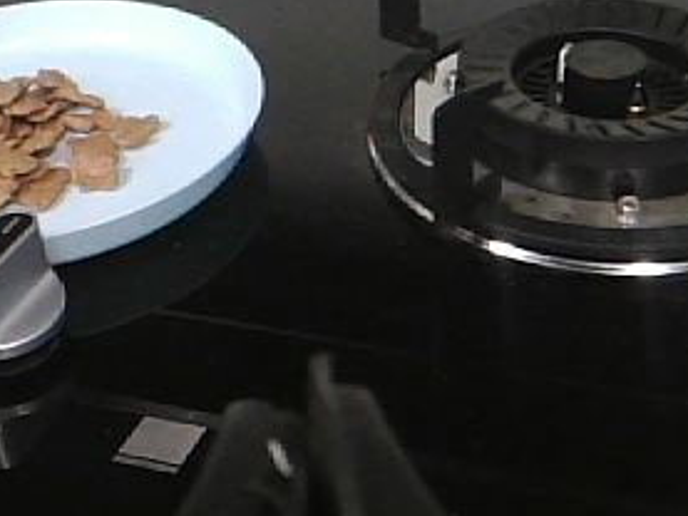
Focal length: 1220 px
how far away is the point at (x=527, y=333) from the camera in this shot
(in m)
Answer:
0.387 m
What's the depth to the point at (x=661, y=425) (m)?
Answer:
0.355 m
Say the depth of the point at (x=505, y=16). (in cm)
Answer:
49.3 cm
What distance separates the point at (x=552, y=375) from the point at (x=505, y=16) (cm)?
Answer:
17.9 cm
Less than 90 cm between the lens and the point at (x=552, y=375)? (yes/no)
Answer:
yes
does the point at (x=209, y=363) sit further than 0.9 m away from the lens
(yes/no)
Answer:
no
